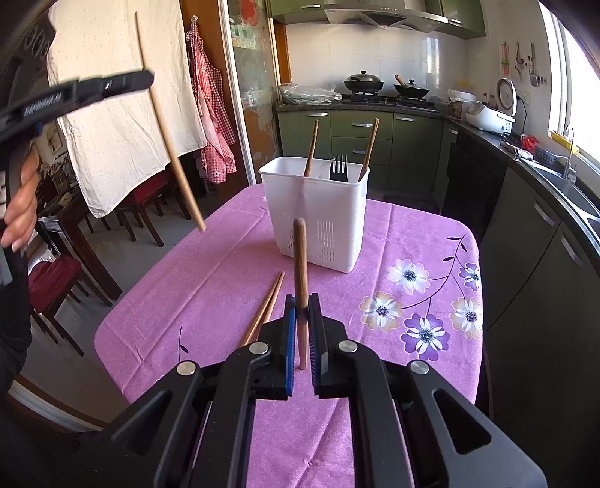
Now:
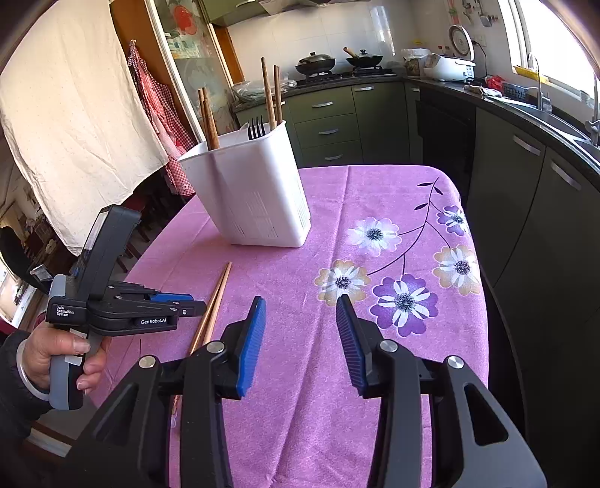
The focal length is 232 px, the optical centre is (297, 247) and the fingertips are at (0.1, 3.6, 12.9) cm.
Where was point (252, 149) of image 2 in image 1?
[343, 189]
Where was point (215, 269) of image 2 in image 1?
[267, 275]
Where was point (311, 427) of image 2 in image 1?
[348, 421]
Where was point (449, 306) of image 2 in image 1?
[456, 345]
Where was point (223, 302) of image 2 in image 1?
[276, 309]
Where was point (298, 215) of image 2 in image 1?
[356, 248]
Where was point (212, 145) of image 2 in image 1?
[305, 173]
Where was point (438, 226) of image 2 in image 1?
[459, 279]
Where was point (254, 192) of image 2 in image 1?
[329, 221]
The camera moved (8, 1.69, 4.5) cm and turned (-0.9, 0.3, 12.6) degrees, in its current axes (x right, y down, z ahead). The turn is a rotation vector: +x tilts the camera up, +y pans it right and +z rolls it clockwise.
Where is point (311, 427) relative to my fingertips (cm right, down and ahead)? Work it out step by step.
In image 1: (348, 421)
Lens distortion: too large to triangulate
Depth ≈ 15.1 cm
Right of the camera ≈ 1.1 cm
Down from the camera ≈ 15.0 cm
Offset = (right, down, depth) - fingertips = (1.1, 15.0, 15.1) - (0.1, 3.6, 12.9) = (1.0, 11.4, 2.2) cm
Would the fingertips close on that exact spot? no
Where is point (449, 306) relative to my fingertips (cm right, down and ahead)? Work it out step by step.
In image 1: (456, 345)
Lens distortion: too large to triangulate
Depth ≈ 19.1 cm
Right of the camera ≈ 15.2 cm
Down from the camera ≈ 5.9 cm
Offset = (right, down, depth) - fingertips = (15.2, 5.9, 19.1) - (0.1, 3.6, 12.9) = (15.1, 2.3, 6.2) cm
Would the fingertips close on that exact spot? no
